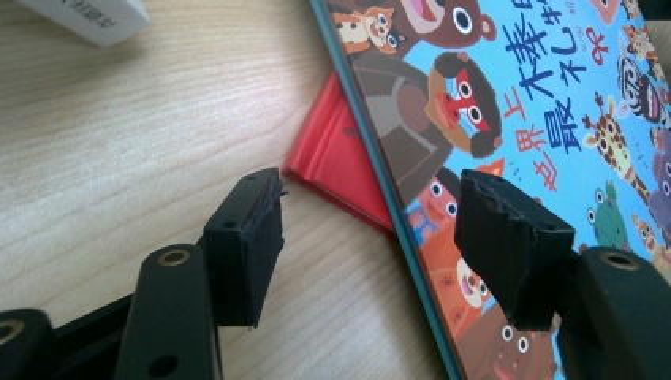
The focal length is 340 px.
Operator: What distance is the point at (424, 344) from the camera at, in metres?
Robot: 0.136 metres
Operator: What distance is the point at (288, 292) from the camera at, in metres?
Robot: 0.115 metres
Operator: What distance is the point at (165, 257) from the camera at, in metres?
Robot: 0.065 metres
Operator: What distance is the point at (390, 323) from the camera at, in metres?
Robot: 0.131 metres
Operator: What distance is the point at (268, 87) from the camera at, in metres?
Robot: 0.124 metres
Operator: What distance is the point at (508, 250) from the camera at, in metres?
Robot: 0.075 metres
